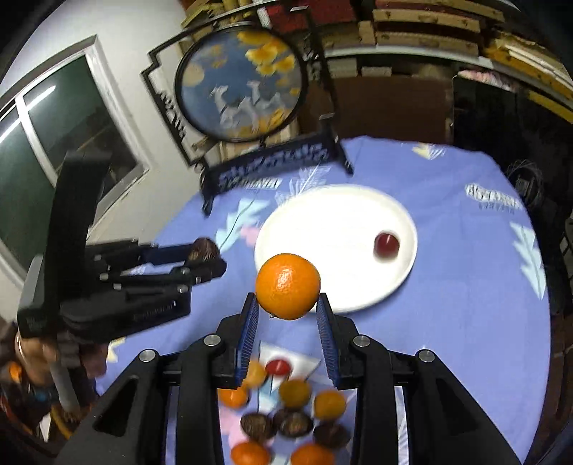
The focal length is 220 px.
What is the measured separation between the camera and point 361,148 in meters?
0.56

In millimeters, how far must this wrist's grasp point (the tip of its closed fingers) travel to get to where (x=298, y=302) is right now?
24

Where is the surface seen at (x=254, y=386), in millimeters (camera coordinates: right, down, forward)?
(-40, 172, 224)

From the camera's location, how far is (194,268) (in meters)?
0.16

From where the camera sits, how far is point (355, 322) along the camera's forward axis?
0.27 meters

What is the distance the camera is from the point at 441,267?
0.27 meters

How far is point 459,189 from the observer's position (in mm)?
348

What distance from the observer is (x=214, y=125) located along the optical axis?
0.45 m

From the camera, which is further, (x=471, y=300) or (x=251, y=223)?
(x=251, y=223)

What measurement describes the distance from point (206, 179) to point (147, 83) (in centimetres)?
31.1

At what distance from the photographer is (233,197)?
0.56 m

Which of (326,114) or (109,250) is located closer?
(109,250)

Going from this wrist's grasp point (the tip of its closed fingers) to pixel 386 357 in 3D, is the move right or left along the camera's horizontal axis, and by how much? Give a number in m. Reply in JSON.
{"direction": "right", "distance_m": 0.034}

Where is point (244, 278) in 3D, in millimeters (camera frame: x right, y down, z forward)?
(-73, 59, 367)

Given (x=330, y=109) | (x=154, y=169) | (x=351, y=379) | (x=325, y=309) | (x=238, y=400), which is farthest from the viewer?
(x=154, y=169)

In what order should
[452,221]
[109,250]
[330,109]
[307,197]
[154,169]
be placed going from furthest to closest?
[154,169]
[330,109]
[307,197]
[452,221]
[109,250]

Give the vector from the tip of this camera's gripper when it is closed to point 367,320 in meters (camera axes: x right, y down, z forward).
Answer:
(0.103, 0.064, 0.134)

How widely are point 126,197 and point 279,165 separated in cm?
109.7

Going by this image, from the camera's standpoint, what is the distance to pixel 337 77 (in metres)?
0.89

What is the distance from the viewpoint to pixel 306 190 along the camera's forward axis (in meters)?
0.49

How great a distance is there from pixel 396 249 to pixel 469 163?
0.40 meters

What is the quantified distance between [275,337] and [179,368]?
234 millimetres

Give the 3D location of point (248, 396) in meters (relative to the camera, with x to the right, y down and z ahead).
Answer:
(-0.050, 0.197, 0.231)

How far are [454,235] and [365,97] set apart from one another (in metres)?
0.96

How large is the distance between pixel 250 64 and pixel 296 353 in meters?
0.55

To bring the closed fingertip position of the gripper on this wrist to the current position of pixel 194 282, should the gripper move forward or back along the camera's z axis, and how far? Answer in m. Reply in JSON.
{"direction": "forward", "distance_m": 0.024}
